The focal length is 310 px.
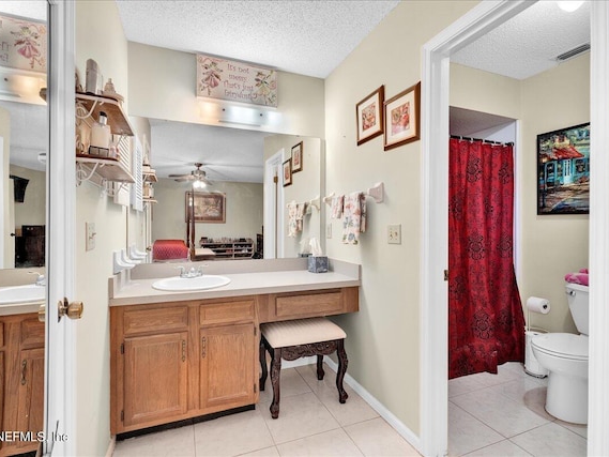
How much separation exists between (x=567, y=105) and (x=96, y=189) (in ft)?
10.3

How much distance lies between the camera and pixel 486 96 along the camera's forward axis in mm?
2563

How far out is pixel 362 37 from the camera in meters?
2.14

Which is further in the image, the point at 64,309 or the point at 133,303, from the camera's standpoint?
the point at 133,303

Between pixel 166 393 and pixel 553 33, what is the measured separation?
10.5ft

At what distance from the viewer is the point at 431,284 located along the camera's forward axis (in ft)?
5.28

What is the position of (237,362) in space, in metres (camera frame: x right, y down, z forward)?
(-0.42, 0.82, 1.90)

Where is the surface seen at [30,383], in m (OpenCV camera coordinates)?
(-0.71, 0.40, 0.79)

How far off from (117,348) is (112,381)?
0.59 feet

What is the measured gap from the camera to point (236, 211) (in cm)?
248

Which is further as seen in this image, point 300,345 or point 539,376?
point 539,376

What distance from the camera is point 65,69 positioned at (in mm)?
989

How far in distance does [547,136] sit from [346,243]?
179 cm

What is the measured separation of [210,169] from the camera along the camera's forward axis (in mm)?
2402

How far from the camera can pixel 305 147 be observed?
8.71ft

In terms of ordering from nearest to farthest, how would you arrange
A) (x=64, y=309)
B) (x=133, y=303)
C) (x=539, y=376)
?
(x=64, y=309) → (x=133, y=303) → (x=539, y=376)

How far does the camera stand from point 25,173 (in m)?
0.75

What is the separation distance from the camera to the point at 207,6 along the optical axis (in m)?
1.78

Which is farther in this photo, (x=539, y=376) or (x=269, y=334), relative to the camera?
(x=539, y=376)

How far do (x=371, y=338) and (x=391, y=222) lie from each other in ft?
2.64

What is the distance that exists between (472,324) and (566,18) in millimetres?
2105

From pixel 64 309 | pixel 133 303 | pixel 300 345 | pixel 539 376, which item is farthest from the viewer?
pixel 539 376

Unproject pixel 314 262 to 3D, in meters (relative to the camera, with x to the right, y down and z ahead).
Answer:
(0.07, 0.27, 2.46)
